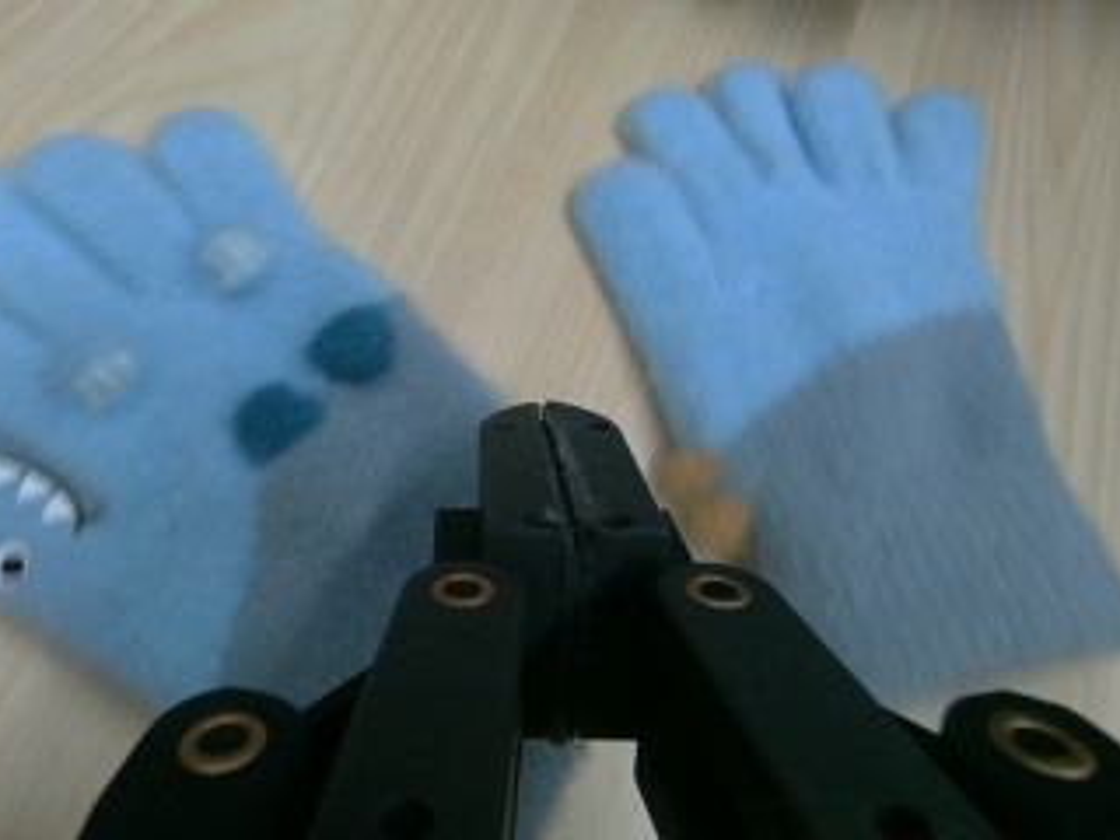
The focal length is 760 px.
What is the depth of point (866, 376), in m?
0.147
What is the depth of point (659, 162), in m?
0.157
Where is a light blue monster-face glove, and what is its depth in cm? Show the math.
Position in the image: (778, 222)
Opposite edges: (742, 66), (947, 684)
Span in pixels = √((947 - 742)² + (684 - 66)²) = 651 px
Physical span ≈ 13.4 cm
Depth = focal length · physical span / span in pixels = 760 · 13.4 / 651 = 15.6 cm
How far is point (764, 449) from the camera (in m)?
0.137
